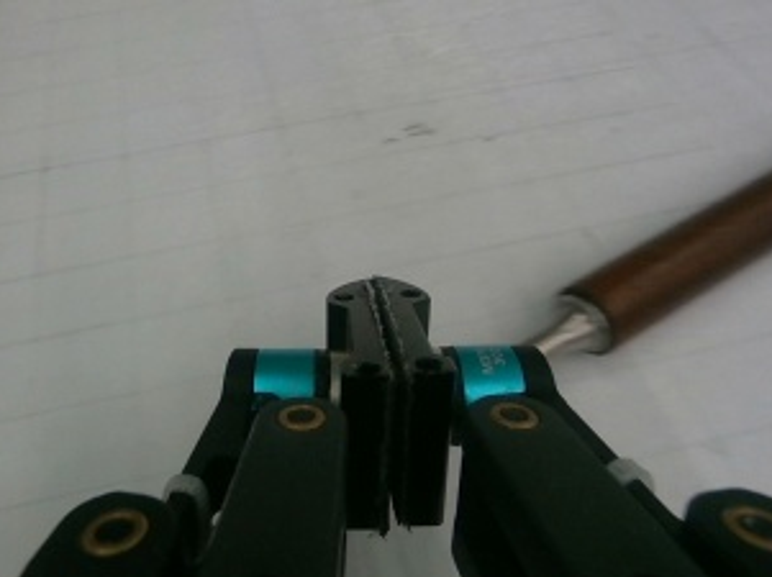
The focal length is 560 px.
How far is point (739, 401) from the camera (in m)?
0.12
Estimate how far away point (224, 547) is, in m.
0.05
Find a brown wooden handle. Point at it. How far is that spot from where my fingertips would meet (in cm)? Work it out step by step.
Where the fingertips would meet: at (359, 339), depth ≈ 11.2 cm
Brown wooden handle: at (642, 285), depth ≈ 12.4 cm
Ahead = object depth − fingertip depth = 12.4 − 11.2 = 1.2 cm
Right of the fingertips ≈ 6.4 cm
Down from the fingertips ≈ -1.1 cm
Total distance = √(ahead² + right² + down²) = √(1.2² + 6.4² + (-1.1)²) = 6.6 cm
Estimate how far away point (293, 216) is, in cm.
15.1
